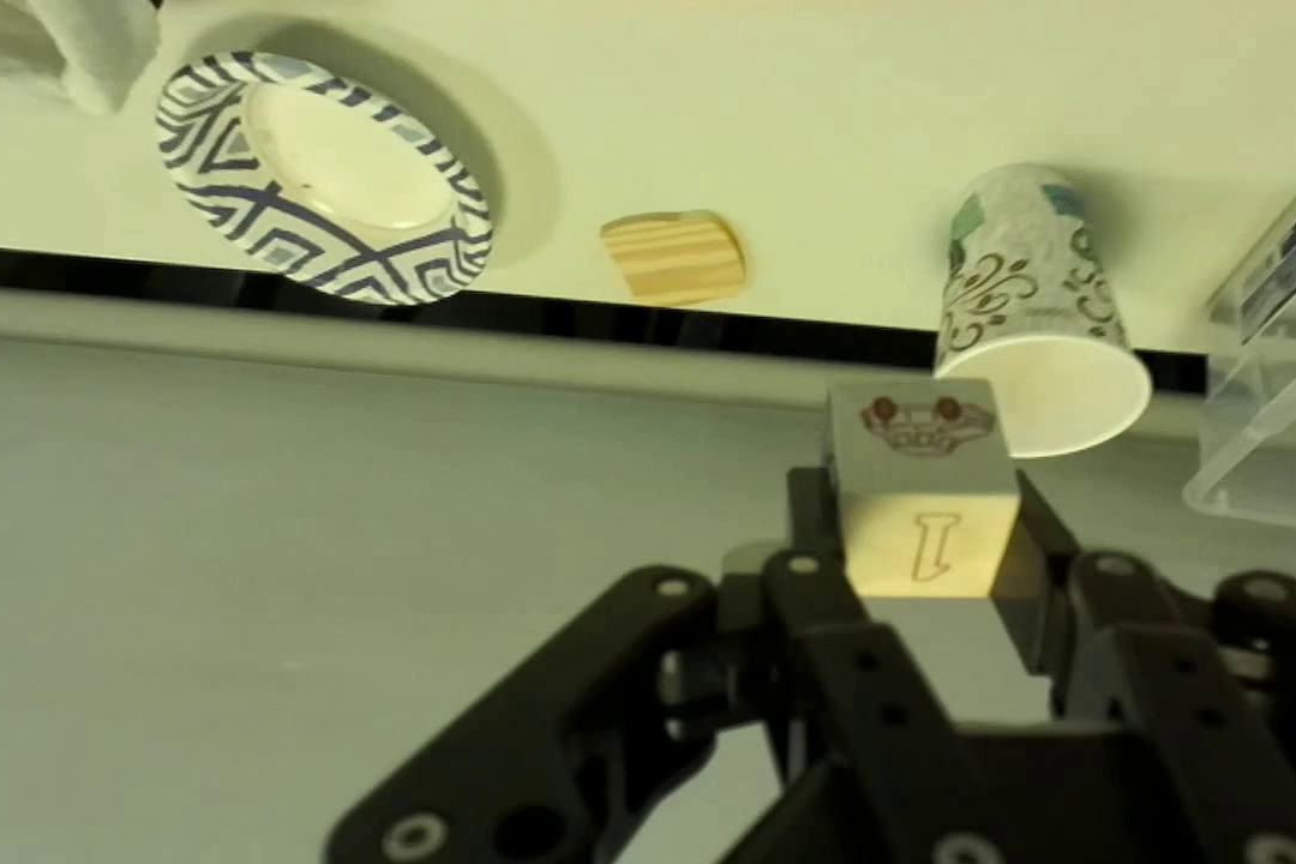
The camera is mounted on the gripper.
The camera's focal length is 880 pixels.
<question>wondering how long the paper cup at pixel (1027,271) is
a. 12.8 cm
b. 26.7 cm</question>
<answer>a</answer>
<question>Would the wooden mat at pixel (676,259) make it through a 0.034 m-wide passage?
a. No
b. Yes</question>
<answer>a</answer>
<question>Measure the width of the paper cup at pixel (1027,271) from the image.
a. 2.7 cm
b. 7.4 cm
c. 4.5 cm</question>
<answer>b</answer>
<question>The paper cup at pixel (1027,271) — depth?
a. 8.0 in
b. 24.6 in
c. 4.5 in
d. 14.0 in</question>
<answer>d</answer>
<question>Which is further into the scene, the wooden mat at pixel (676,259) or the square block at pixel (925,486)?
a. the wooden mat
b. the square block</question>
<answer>a</answer>
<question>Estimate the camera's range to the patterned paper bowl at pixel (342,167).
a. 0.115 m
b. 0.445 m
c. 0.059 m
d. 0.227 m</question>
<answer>b</answer>
